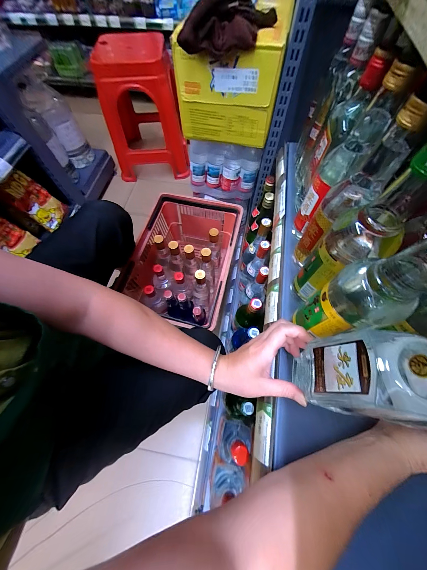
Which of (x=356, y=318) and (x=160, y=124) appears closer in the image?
(x=356, y=318)

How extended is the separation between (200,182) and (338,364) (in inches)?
30.73

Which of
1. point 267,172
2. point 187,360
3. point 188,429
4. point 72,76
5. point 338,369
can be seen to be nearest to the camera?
point 338,369

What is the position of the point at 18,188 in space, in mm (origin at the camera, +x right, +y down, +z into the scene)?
(-729, -362, 777)

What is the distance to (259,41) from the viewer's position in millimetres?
414

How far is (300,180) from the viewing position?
0.452 metres

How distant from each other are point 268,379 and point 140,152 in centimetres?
125.2

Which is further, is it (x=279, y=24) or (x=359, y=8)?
(x=279, y=24)

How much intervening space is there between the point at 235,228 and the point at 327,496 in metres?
0.640

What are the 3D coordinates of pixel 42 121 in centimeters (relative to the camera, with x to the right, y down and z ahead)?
(-70.7, -67.3, 85.7)

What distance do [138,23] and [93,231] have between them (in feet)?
5.192

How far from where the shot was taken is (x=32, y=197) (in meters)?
0.808

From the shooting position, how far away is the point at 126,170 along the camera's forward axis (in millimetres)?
1200

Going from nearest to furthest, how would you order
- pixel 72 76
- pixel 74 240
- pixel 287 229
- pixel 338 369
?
pixel 338 369
pixel 287 229
pixel 74 240
pixel 72 76

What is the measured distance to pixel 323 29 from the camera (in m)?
0.407

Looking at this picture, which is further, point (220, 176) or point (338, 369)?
point (220, 176)

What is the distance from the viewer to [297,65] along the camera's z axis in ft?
1.420

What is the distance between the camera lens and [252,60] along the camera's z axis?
1.434ft

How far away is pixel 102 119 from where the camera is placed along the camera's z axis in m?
1.636

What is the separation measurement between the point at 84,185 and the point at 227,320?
43.92 inches

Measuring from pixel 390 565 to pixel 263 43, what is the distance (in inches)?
34.89

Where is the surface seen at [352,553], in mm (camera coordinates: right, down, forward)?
(198, 384, 297)

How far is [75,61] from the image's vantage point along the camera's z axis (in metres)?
1.557
